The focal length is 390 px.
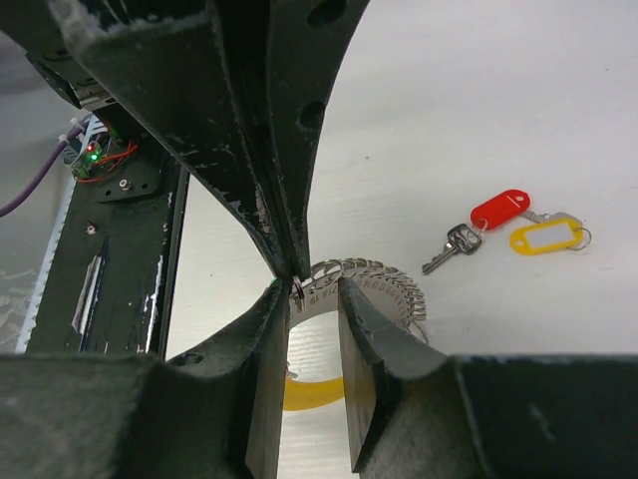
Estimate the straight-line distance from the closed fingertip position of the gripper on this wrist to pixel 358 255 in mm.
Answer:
160

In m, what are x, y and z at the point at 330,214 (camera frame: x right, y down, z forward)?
(0.010, -0.023, 0.330)

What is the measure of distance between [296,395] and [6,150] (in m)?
0.479

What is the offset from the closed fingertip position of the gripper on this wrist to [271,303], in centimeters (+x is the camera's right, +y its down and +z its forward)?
(-1.2, 0.1, -3.7)

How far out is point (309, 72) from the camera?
0.269ft

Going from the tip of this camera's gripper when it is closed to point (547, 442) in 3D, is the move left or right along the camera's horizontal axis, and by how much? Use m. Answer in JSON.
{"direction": "right", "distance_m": 0.020}

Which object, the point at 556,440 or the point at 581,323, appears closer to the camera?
the point at 556,440

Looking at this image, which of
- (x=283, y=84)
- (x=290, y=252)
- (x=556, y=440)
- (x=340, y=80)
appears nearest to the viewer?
(x=556, y=440)

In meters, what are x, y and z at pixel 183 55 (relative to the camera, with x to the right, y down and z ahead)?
(-0.021, -0.030, 0.062)

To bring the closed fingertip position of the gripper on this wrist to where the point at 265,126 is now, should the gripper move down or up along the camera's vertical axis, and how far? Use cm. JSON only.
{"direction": "up", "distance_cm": 4.5}

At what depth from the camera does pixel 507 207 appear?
29.6cm

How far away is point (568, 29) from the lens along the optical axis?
14.64 inches

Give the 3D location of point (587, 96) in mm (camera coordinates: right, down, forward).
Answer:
(232, -124, 332)

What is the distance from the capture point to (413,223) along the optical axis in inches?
12.20

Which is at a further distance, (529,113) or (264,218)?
(529,113)

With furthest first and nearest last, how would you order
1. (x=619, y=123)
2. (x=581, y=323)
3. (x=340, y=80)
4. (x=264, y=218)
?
(x=340, y=80)
(x=619, y=123)
(x=581, y=323)
(x=264, y=218)

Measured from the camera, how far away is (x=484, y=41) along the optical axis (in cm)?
38.7

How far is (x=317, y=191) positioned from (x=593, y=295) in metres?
0.219

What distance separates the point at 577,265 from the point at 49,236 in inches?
18.28

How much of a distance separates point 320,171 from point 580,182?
0.685ft

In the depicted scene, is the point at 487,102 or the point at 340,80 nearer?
the point at 487,102

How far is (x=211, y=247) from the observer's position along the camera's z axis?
1.114 ft

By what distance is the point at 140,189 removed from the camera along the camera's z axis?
0.376 metres

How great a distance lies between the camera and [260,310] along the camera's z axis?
107 millimetres

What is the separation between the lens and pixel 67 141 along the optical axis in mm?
442

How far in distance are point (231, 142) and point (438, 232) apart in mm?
239

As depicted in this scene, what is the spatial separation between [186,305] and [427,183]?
0.223m
